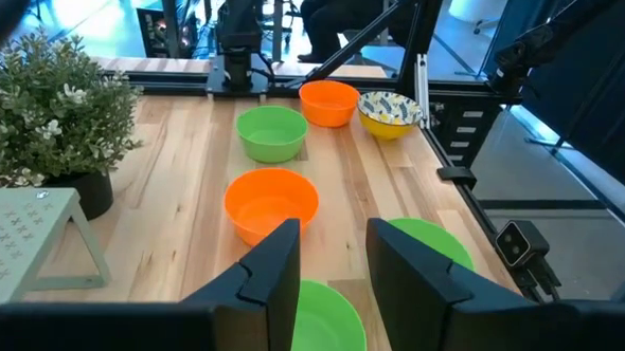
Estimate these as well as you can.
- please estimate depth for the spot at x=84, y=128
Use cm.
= 34.3
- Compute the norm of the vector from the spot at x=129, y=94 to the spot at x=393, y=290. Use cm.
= 40.0
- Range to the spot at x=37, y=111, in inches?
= 12.3
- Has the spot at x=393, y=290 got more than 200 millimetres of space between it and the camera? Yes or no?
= no
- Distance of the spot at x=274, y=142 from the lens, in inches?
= 23.6
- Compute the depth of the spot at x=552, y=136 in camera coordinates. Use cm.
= 240.3
